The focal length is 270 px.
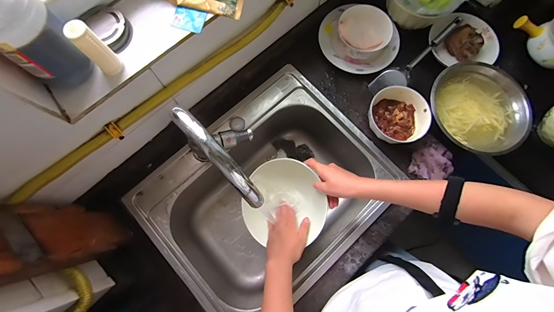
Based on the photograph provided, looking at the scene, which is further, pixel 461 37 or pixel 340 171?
pixel 461 37

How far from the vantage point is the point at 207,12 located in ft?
1.519

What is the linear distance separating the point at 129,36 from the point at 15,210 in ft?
1.046

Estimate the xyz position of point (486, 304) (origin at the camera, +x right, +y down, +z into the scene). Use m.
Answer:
(0.208, 0.147, 0.267)

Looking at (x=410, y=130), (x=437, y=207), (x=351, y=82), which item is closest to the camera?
(x=437, y=207)

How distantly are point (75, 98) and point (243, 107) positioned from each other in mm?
367

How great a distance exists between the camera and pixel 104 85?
0.429 m

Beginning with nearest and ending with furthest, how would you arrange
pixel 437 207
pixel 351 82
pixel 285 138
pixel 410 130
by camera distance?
1. pixel 437 207
2. pixel 410 130
3. pixel 351 82
4. pixel 285 138

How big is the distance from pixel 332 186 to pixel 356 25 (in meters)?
0.439

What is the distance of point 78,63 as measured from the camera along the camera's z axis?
408 millimetres

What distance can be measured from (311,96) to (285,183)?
239 mm

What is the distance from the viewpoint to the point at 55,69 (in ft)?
1.287

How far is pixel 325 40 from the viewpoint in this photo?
0.734 metres

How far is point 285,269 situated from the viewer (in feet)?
1.583

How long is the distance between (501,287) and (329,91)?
54.2 cm

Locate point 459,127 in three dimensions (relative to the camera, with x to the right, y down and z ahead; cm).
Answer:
(43.7, -6.9, 64.3)

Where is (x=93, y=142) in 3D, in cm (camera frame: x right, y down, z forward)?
(-31.8, -2.3, 46.4)

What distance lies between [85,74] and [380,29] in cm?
67.6

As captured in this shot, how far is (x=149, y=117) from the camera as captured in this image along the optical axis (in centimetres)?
59.4

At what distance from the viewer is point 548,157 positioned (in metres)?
0.690

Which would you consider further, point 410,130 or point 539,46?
point 539,46

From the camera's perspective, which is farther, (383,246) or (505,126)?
(383,246)

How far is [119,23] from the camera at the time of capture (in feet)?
1.438
